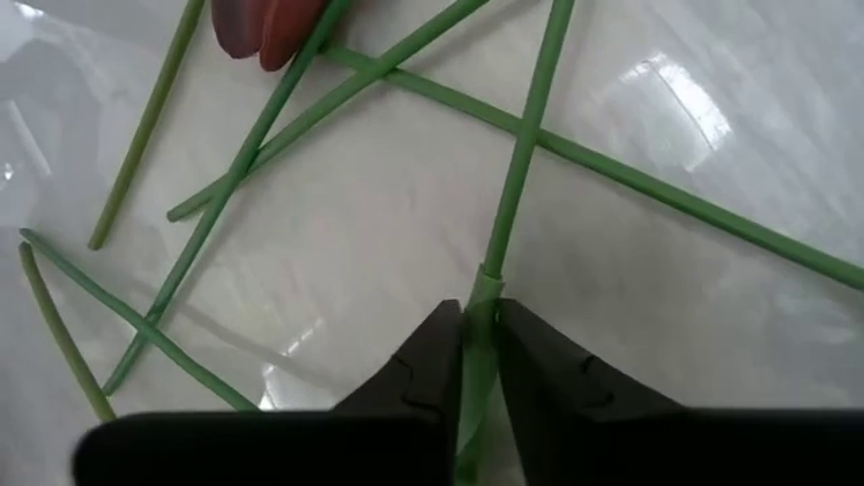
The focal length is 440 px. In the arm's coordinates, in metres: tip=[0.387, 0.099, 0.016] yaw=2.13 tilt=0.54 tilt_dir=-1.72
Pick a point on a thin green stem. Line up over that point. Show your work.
Thin green stem: at (184, 34)
Going straight down, the gripper lands at: (499, 309)
Gap right in the picture ~ -0.120 m
Gap up in the picture ~ 0.096 m
Picture right, in the arm's axes = (cos(yaw), sin(yaw)) = (cos(2.13), sin(2.13)) = (-0.531, 0.848)
Picture up, in the arm's axes = (-sin(yaw), cos(yaw)) = (-0.848, -0.531)
Move = gap right * picture right + gap up * picture up = -0.120 * (-0.531, 0.848) + 0.096 * (-0.848, -0.531) = (-0.018, -0.153) m
Target = tip + move = (0.387, 0.099) + (-0.018, -0.153) = (0.369, -0.054) m
Length of the move = sqrt((-0.018)**2 + (-0.153)**2) = 0.154 m
Lined up before the move (within 0.02 m)? 0.154 >= 0.02, so no
